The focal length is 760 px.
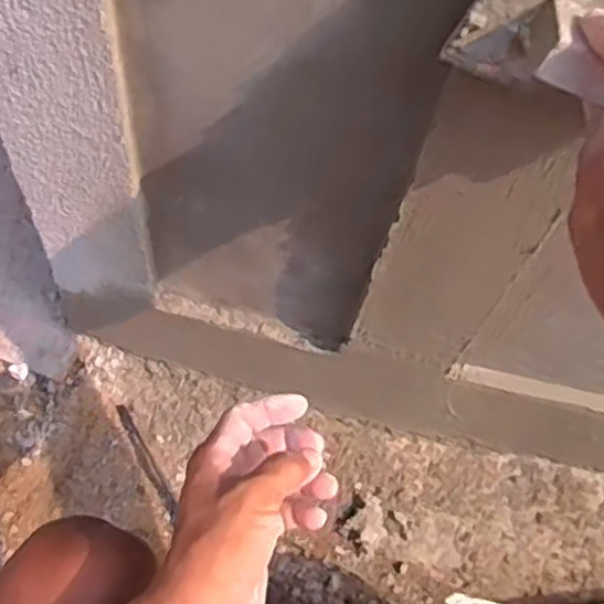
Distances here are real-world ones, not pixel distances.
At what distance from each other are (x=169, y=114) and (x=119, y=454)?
40.4 centimetres

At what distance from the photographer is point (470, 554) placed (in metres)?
0.772

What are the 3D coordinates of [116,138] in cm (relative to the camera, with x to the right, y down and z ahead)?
(-11.9, -10.3, 47.2)

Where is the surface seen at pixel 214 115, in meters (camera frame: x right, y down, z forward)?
(-0.055, -0.113, 0.462)

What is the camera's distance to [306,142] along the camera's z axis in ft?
1.527

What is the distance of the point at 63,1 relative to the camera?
0.385m

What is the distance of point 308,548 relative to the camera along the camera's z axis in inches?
29.61

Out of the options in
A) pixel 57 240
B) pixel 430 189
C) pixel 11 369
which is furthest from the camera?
pixel 11 369

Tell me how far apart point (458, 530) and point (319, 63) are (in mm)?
531

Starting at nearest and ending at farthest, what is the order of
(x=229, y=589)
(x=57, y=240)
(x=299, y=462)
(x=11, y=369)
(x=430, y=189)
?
(x=229, y=589), (x=299, y=462), (x=430, y=189), (x=57, y=240), (x=11, y=369)

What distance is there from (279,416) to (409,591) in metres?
0.390

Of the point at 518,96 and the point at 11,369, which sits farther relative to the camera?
the point at 11,369

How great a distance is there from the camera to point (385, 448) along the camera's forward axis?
2.591ft

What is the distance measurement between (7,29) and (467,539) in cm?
62.6

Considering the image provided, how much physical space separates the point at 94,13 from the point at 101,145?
10.7cm

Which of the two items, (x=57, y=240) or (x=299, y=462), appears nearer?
(x=299, y=462)

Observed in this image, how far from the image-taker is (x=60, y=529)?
447mm

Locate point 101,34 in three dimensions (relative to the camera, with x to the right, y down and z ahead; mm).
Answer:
(-109, -143, 399)

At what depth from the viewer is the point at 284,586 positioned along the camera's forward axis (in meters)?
0.722

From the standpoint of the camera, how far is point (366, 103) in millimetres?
424

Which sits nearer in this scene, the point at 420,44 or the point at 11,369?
the point at 420,44

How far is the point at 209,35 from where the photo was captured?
1.335 feet

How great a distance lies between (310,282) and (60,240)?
20.6 cm
